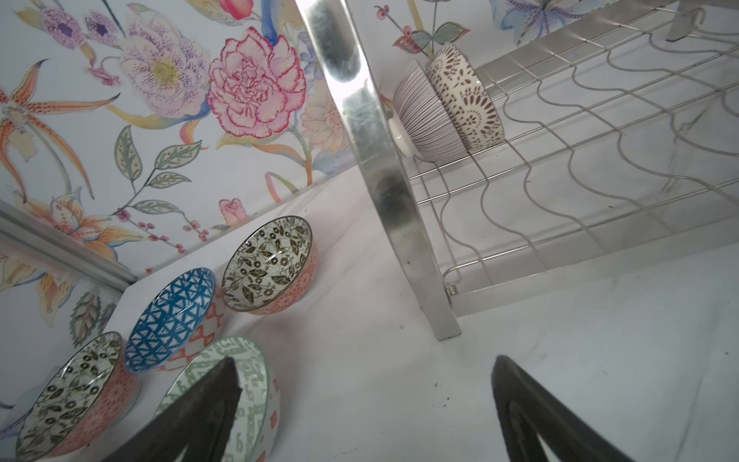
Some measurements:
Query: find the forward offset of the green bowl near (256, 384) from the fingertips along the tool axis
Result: Looks like 9.7 centimetres.
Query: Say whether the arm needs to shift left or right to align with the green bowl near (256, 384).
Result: The green bowl near (256, 384)? left.
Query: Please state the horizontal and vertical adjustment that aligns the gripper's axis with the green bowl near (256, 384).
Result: Shift 10.3 centimetres to the left and 15.1 centimetres down.
